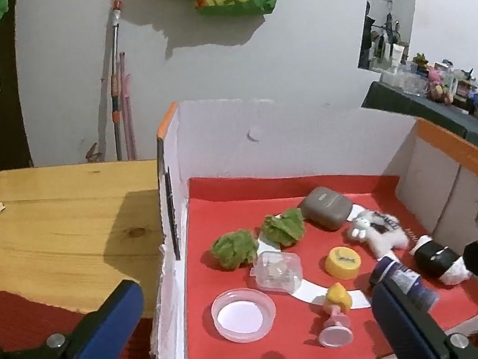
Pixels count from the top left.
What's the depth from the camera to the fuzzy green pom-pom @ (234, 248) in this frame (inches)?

Estimated at 7.5 in.

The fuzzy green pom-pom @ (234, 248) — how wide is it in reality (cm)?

About 3.2 cm across.

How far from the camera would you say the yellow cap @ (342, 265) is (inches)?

7.6 in or so.

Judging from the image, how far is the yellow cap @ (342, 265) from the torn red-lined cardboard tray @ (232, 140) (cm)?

Approximately 14.0 cm.

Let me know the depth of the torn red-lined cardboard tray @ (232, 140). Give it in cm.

Depth: 24.2 cm.

